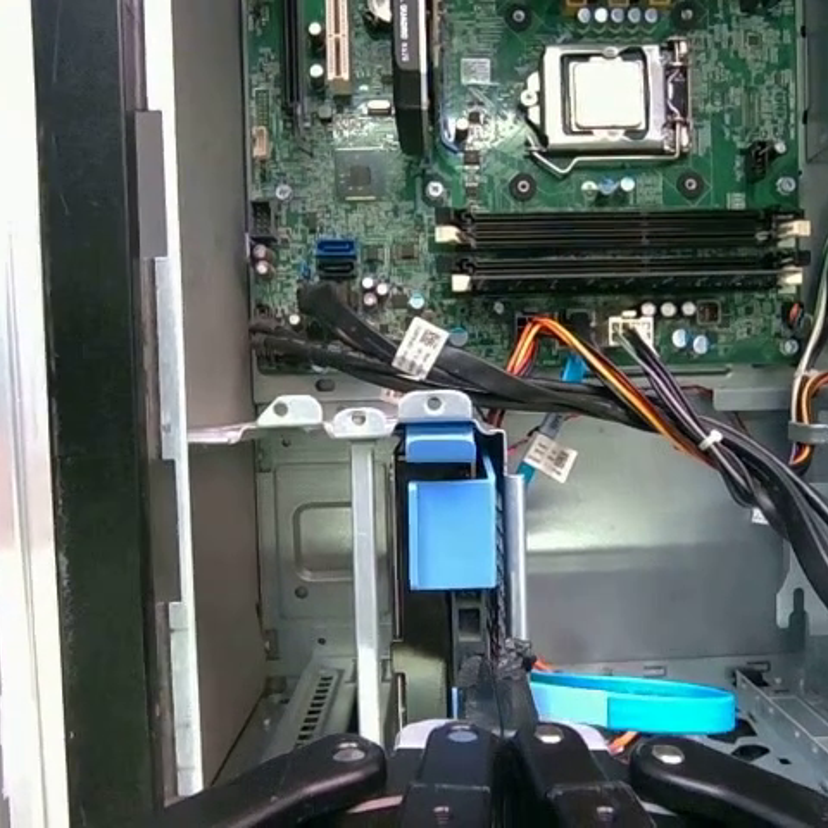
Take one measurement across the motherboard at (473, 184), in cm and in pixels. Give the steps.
True span: about 24.6 cm
Endpoints: (249, 184), (799, 184)
Span in pixels = 799 - 249 = 550 px
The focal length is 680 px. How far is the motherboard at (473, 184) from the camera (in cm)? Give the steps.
Depth = focal length * true span / span in pixels = 680 * 24.6 / 550 = 30.4 cm
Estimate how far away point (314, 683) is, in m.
0.296
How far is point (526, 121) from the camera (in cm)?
30.2
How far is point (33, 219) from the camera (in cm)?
31.4
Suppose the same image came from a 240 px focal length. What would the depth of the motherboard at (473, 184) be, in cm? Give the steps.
Depth = focal length * true span / span in pixels = 240 * 24.6 / 550 = 10.7 cm
